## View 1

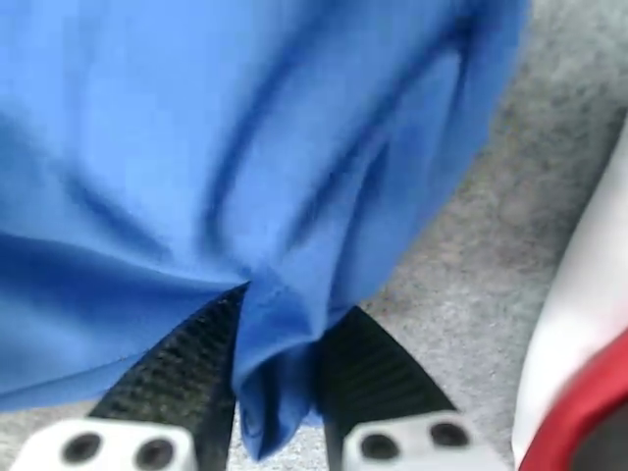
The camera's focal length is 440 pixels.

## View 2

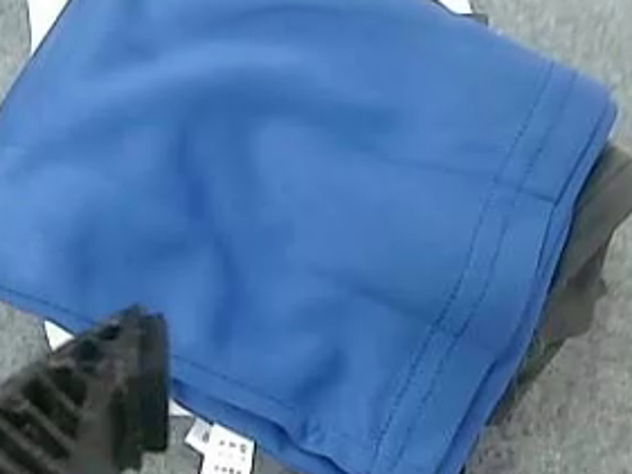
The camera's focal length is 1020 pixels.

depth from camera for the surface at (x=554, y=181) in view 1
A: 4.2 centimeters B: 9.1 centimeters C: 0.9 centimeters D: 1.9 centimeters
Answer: B
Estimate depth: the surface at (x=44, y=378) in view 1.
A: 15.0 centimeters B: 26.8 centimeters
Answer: A
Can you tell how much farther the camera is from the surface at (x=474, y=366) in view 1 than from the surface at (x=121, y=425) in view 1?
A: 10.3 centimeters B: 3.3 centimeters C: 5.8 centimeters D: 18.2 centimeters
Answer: C
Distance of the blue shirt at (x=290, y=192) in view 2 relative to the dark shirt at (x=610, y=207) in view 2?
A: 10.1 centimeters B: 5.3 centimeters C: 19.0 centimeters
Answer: A
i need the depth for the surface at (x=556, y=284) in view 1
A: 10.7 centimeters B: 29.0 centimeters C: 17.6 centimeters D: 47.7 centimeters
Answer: A
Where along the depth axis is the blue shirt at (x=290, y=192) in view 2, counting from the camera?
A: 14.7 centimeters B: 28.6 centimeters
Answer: B
